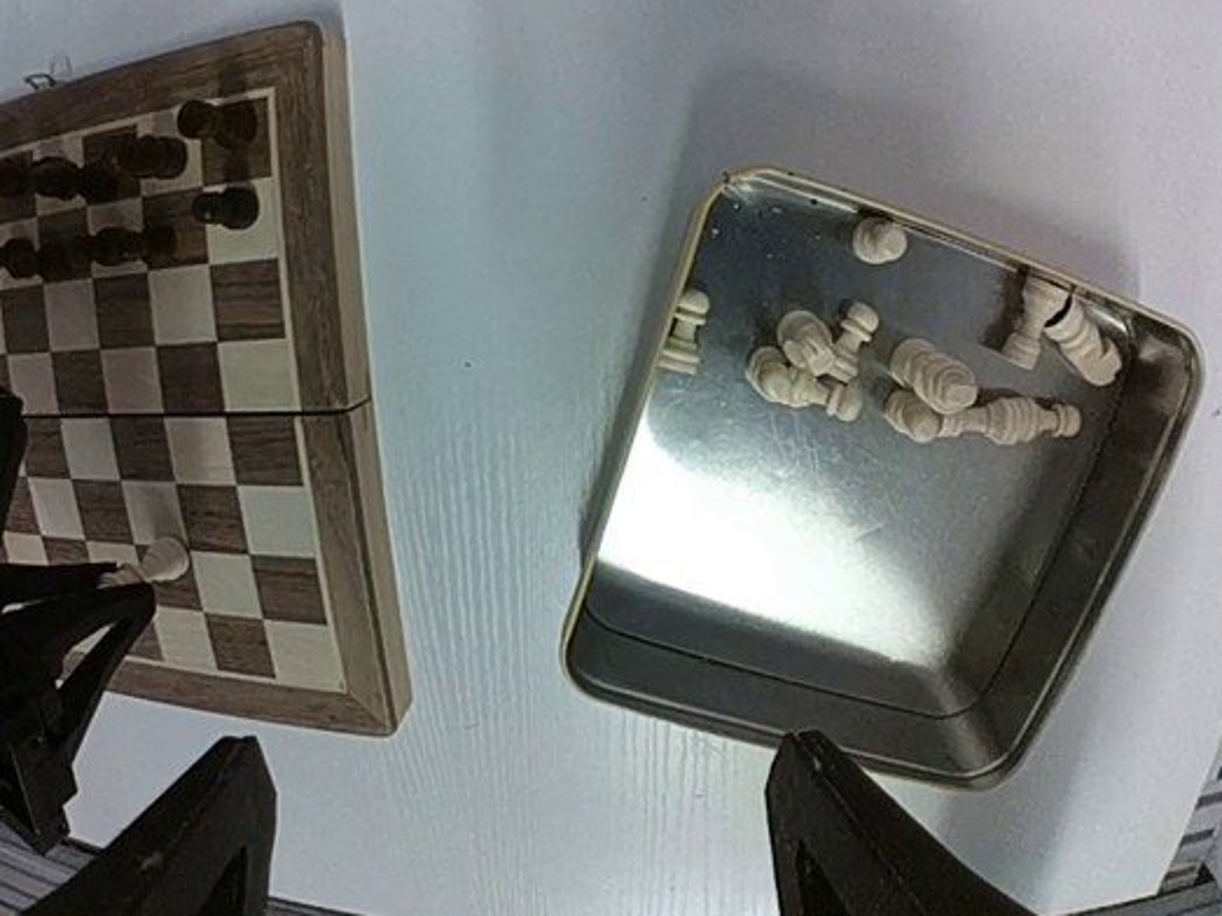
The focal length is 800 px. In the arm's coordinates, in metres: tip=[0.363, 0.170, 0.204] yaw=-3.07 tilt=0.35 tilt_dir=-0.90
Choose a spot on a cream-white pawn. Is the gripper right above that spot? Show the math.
Cream-white pawn: pixel (945, 382)
Going straight down, the gripper lands at: (624, 445)
Error right in the image ~ 0.099 m
Error up in the image ~ 0.025 m
Image right, in the arm's axes = (cos(yaw), sin(yaw)) = (cos(-3.07), sin(-3.07)) = (-0.997, -0.072)
Image up, in the arm's axes = (-sin(yaw), cos(yaw)) = (0.072, -0.997)
Move = error right * image right + error up * image up = 0.099 * (-0.997, -0.072) + 0.025 * (0.072, -0.997) = (-0.097, -0.032) m
New position = tip + move = (0.363, 0.170) + (-0.097, -0.032) = (0.266, 0.138) m
Distance to move = sqrt((-0.097)**2 + (-0.032)**2) = 0.102 m
Lined up (within 0.02 m)? 0.102 >= 0.02, so no
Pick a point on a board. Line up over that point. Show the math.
Board: pixel (192, 384)
Going straight down, the gripper lands at: (624, 445)
Error right in the image ~ -0.168 m
Error up in the image ~ 0.013 m
Image right, in the arm's axes = (cos(yaw), sin(yaw)) = (cos(-3.07), sin(-3.07)) = (-0.997, -0.072)
Image up, in the arm's axes = (-sin(yaw), cos(yaw)) = (0.072, -0.997)
Move = error right * image right + error up * image up = -0.168 * (-0.997, -0.072) + 0.013 * (0.072, -0.997) = (0.168, -0.001) m
New position = tip + move = (0.363, 0.170) + (0.168, -0.001) = (0.531, 0.169) m
Distance to move = sqrt(0.168**2 + (-0.001)**2) = 0.168 m
Already lined up (within 0.02 m)? 0.168 >= 0.02, so no
